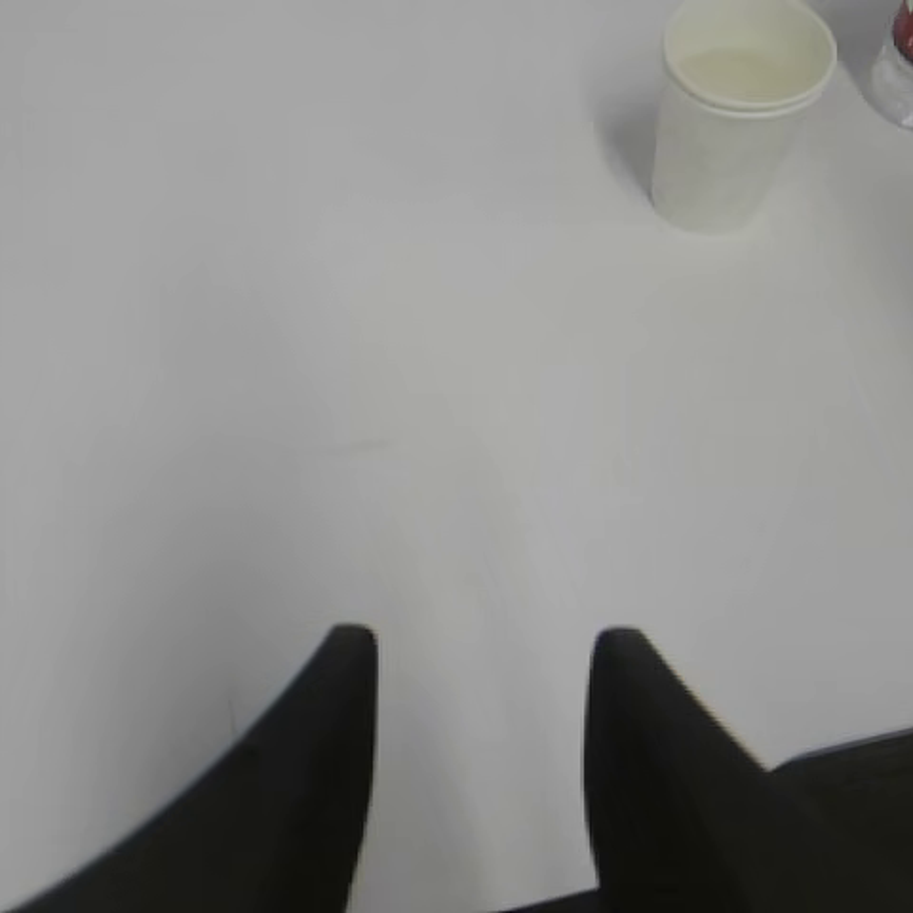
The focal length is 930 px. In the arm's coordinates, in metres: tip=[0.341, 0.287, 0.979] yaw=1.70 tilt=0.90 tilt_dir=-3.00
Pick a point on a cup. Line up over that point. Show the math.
Cup: pixel (748, 61)
Where the gripper would land: (488, 861)
Error right in the picture ≈ 0.107 m
Error up in the picture ≈ 0.293 m
Picture right, in the arm's axes = (cos(yaw), sin(yaw)) = (cos(1.70), sin(1.70)) = (-0.129, 0.992)
Picture up, in the arm's axes = (-sin(yaw), cos(yaw)) = (-0.992, -0.129)
Move = error right * picture right + error up * picture up = 0.107 * (-0.129, 0.992) + 0.293 * (-0.992, -0.129) = (-0.304, 0.068) m
New position = tip + move = (0.341, 0.287) + (-0.304, 0.068) = (0.037, 0.355) m
Distance to move = sqrt((-0.304)^2 + 0.068^2) = 0.312 m
Lined up before the move (within 0.02 m)? 0.312 >= 0.02, so no
